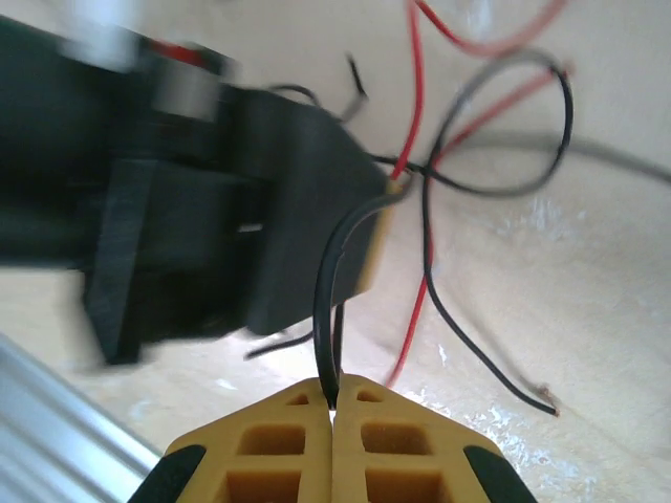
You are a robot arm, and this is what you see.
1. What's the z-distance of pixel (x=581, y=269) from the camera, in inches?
7.9 in
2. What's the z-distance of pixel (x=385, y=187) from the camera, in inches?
4.9 in
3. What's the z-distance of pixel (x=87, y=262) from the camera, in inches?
3.6 in
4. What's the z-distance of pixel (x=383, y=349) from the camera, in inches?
8.7 in
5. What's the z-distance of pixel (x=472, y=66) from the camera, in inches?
8.3 in
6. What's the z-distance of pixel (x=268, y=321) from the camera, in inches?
4.1 in
